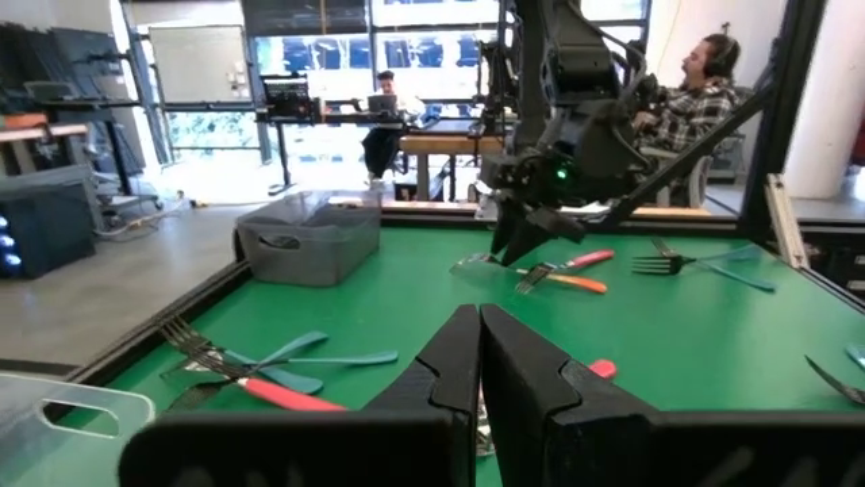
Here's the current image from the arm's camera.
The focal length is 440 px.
Prompt: How far does the hand need to go straight ahead to be even with the red handle at pixel (289, 399)? Measure in centimetres. Answer in a sentence.
Response: The red handle at pixel (289, 399) lies ahead of the gripper tips, along the gripper axis, by 18.1cm.

Prompt: what's the side-to-side gap from the fingers to the red handle at pixel (289, 399)
Measure in centimetres. Answer in a sentence.
Response: The left/right gap between the gripper fingers and the red handle at pixel (289, 399) measures 12.5cm to the left.

